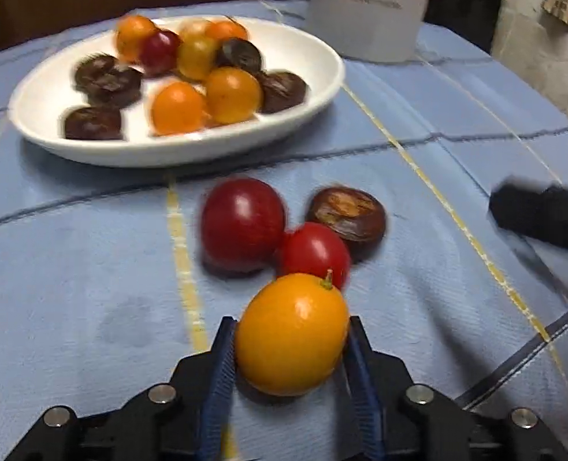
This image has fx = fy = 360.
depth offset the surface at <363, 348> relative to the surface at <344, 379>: -0.03m.
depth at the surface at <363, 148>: 0.24m.
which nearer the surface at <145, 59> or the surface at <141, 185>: The surface at <141, 185>.
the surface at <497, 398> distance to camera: 0.12m.
